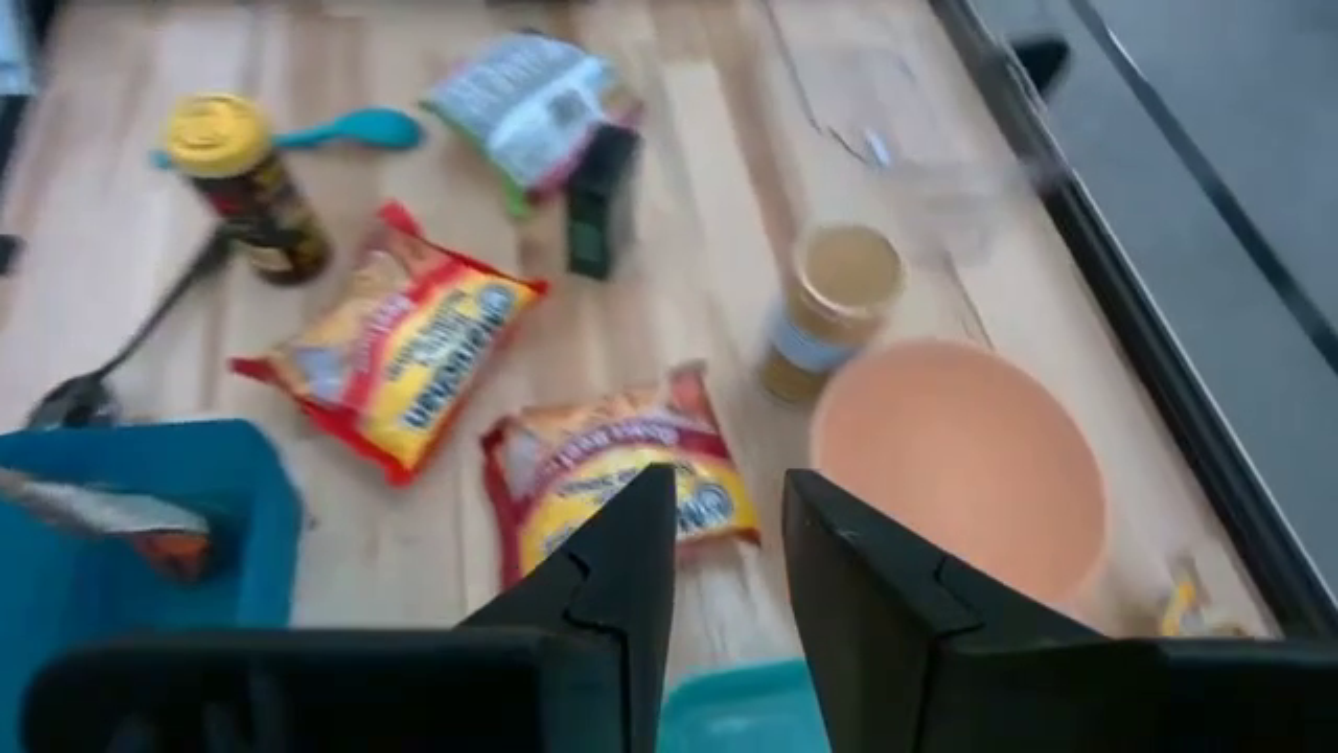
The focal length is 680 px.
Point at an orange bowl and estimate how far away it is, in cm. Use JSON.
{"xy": [946, 438], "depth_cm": 39.5}
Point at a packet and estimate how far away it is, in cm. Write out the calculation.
Location: (565, 450)
Endpoints: (489, 494), (727, 450)
Apparent span = sqrt((727 - 489)^2 + (494 - 450)^2) = 242 px
Real span: about 12.7 cm
Distance = focal length * real span / apparent span = 680 * 12.7 / 242 = 35.7 cm
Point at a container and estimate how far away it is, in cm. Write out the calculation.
Location: (220, 149)
Endpoints: (218, 212), (281, 163)
Apparent span = sqrt((281 - 218)^2 + (212 - 163)^2) = 80 px
Real span: about 4.3 cm
Distance = focal length * real span / apparent span = 680 * 4.3 / 80 = 36.5 cm
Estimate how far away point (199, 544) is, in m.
0.306
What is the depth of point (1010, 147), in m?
0.551
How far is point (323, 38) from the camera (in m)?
0.534
